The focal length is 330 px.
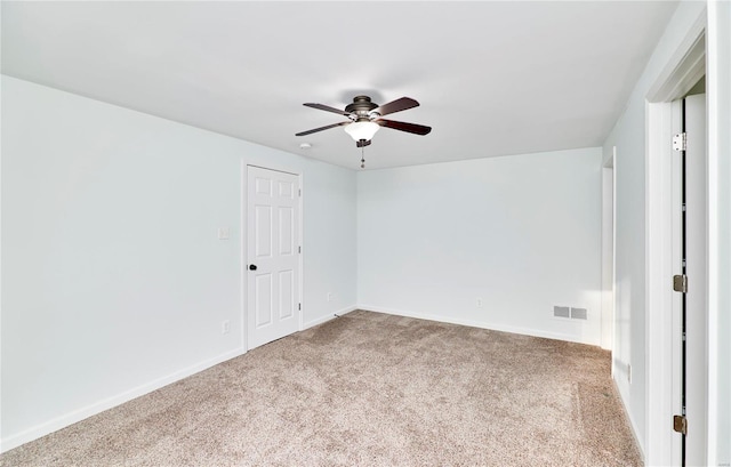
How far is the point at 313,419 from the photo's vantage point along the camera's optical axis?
2.39 meters

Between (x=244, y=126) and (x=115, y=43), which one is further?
(x=244, y=126)

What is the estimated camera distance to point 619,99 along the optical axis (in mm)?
2422

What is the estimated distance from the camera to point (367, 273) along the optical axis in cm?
548

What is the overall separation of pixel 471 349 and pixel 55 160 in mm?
4050

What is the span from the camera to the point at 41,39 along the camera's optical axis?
1684 millimetres

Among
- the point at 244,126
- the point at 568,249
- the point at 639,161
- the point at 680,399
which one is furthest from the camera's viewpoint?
the point at 568,249

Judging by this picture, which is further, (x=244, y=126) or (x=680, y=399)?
(x=244, y=126)

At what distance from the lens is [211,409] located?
254cm

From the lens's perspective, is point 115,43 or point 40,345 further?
point 40,345

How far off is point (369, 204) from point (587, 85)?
3.58 m

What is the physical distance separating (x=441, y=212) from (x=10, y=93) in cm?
436

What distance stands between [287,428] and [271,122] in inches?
97.4

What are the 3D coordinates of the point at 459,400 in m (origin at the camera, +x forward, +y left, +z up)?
(2.65, -0.75, -1.33)

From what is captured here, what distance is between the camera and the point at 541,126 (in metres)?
3.08

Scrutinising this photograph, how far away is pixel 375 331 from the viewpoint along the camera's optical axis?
172 inches

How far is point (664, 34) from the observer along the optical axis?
5.19 ft

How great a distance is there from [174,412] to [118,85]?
237 centimetres

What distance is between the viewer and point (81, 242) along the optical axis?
2428 millimetres

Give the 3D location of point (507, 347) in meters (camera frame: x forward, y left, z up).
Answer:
(3.78, -1.62, -1.30)

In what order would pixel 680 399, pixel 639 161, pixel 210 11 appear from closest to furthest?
pixel 210 11, pixel 680 399, pixel 639 161

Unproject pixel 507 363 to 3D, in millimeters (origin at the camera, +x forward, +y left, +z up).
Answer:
(3344, -1434, -1313)

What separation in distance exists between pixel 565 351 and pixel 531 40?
131 inches
